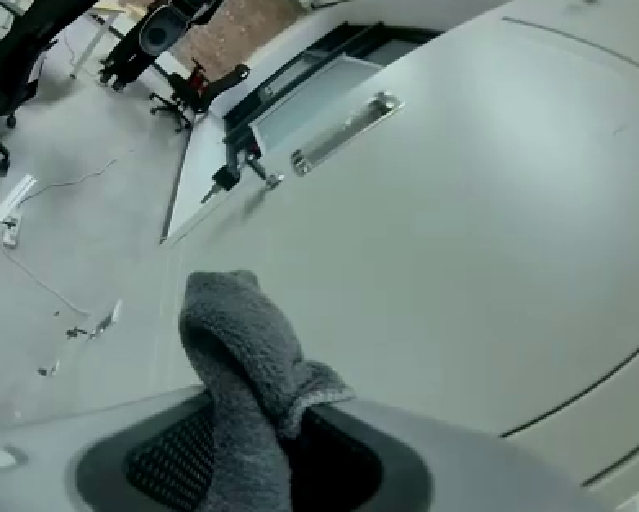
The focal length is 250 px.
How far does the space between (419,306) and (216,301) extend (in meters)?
0.09

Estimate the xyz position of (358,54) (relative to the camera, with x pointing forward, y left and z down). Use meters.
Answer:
(2.317, -0.522, -2.149)

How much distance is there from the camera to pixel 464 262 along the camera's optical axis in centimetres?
11.0

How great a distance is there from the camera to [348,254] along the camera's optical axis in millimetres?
143

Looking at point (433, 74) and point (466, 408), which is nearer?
point (466, 408)

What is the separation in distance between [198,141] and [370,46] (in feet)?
6.99

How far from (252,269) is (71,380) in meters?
0.50

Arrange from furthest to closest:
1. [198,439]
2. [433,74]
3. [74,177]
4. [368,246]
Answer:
[74,177] → [433,74] → [368,246] → [198,439]

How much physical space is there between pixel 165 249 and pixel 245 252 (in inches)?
6.82

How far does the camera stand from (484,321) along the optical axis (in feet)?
0.31

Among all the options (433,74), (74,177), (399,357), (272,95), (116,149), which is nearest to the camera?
(399,357)

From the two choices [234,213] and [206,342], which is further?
[234,213]

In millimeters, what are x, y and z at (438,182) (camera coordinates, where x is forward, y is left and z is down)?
(137, -68, -41)

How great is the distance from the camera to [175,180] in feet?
6.24

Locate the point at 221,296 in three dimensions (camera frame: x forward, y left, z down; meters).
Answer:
(0.088, 0.037, 0.016)

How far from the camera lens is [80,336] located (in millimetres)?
359

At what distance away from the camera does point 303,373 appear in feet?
0.29

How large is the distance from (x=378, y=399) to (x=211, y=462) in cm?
7.3

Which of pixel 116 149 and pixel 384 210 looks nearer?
pixel 384 210

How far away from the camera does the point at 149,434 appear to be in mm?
49

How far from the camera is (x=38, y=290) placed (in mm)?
593

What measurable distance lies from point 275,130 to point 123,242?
1727 mm

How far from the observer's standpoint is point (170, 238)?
0.30 meters
